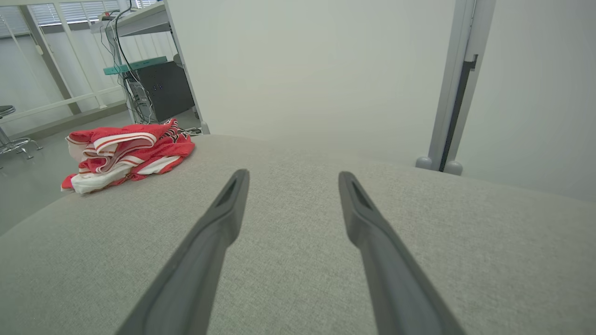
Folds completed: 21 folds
### I want to know how far the garment at pixel (x=125, y=151) is from the camera. [m] Digits only.
0.396

### Identify the one closer to the camera: point (x=482, y=300) or point (x=364, y=222).
point (x=364, y=222)

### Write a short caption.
A robot gripper reaches over a grey surface with a crumpled red and white cloth off to the left.

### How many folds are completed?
21 folds

### How much distance separates the camera from point (x=225, y=101)? [m] Digits only.
0.963

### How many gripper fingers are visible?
Two gripper fingers are visible.

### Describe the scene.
A gripper with two dark grey fingers is held over a pale grey, speckled surface. A crumpled red and white cloth lies at the left, and plain white panels stand behind the surface. Part of a room with a stool, cables and window blinds shows at the upper left.

